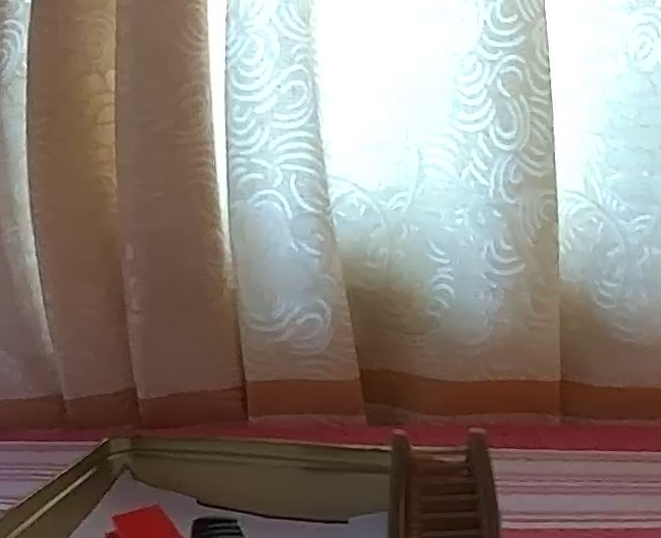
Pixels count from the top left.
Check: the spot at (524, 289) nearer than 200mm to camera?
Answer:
no
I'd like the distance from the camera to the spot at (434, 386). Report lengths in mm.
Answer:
487mm
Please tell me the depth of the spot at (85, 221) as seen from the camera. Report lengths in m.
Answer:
0.465m
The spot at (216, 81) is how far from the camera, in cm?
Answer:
45.6cm
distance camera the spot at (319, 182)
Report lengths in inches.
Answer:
17.6in
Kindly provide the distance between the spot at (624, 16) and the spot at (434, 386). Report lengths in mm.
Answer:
340mm
